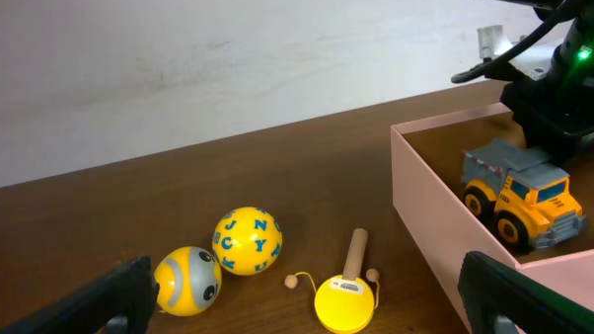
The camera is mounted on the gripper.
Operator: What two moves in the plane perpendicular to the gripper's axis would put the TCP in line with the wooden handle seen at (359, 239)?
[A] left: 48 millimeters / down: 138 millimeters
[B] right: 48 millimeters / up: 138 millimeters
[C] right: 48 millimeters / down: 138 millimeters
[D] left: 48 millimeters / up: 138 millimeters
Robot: [C] right: 48 millimeters / down: 138 millimeters
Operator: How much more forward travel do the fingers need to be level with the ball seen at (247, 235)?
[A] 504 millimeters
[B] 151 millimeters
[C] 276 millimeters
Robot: [B] 151 millimeters
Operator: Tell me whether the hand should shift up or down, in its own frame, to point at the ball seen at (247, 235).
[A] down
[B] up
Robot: [A] down
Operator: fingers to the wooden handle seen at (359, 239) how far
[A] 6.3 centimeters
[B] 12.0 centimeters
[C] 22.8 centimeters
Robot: [C] 22.8 centimeters
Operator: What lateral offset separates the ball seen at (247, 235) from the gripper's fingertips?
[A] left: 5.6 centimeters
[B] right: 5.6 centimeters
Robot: [A] left: 5.6 centimeters
